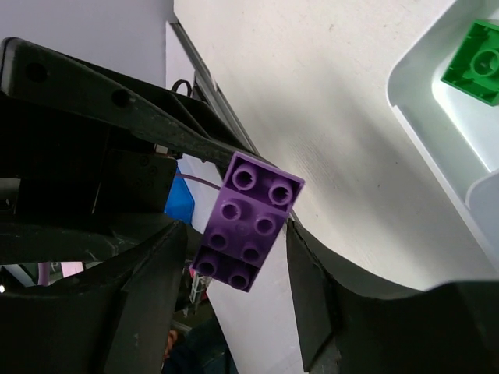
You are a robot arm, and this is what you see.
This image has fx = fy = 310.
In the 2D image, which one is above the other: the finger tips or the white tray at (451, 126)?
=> The white tray at (451, 126) appears above the finger tips in the 2D image.
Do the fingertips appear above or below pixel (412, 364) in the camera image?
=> In the camera image, the fingertips are above pixel (412, 364).
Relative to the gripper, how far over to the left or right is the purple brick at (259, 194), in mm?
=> 10 mm right to line up with the purple brick at (259, 194).
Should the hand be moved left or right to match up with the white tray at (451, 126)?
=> The answer is right.
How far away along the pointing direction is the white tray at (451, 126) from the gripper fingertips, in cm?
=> Estimated 7.1 cm.
